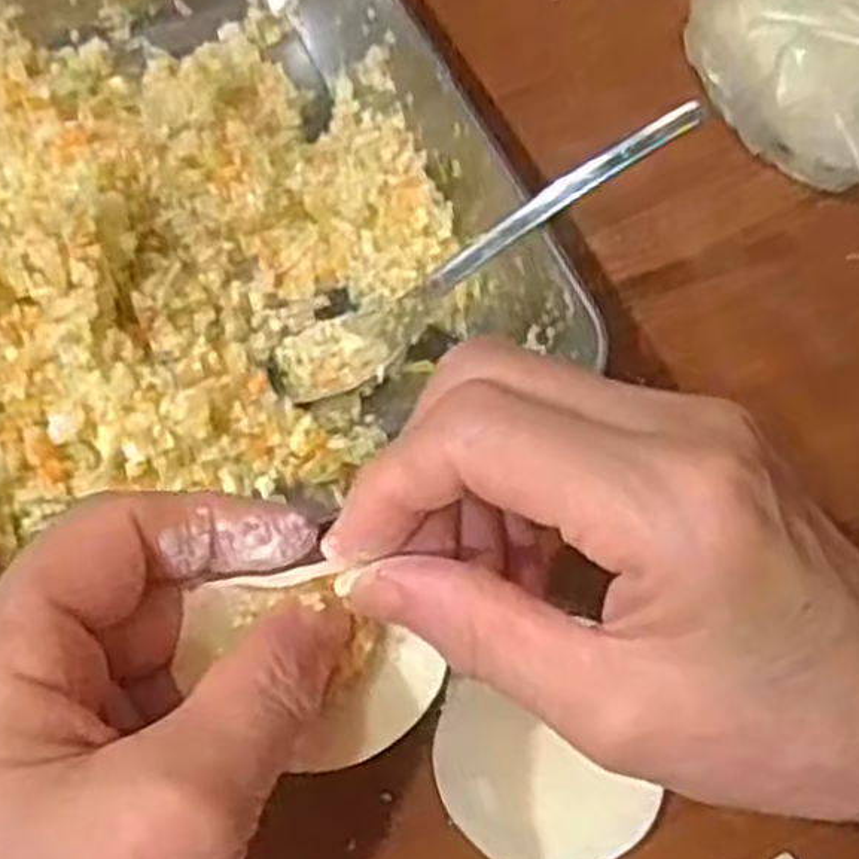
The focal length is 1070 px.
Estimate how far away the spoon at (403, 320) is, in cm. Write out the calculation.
Edges: (274, 376), (705, 119)
True size across the line of sight ≈ 14.4 cm
Apparent size = √((705 − 274)² + (376 − 119)²) = 502 px
Distance = focal length × true size ÷ apparent size = 1070 × 14.4 ÷ 502 = 30.7 cm
